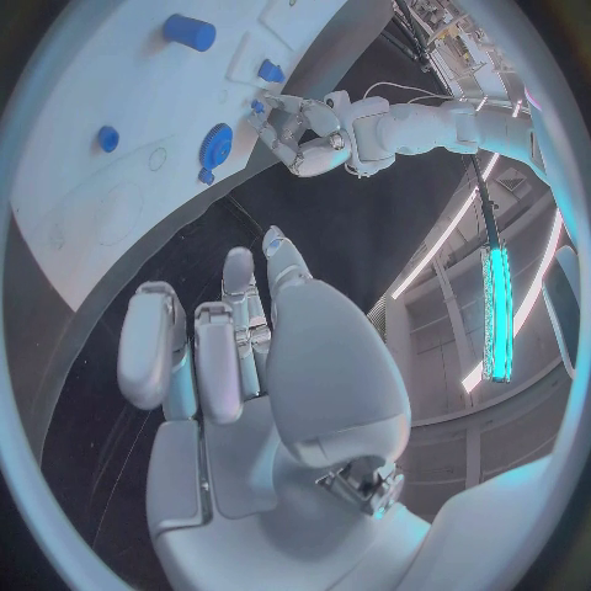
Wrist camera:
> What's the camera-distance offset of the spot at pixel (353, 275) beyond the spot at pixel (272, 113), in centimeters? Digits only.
71.3
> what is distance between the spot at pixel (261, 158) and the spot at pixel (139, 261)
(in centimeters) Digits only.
36.9
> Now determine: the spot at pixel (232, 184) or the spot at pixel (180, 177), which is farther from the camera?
spot at pixel (232, 184)
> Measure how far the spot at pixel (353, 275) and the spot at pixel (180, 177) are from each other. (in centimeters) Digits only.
97.4
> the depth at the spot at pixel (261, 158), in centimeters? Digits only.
40.3
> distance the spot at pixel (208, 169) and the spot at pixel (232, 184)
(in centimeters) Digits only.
17.2
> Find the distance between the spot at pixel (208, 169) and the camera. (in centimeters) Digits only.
20.7
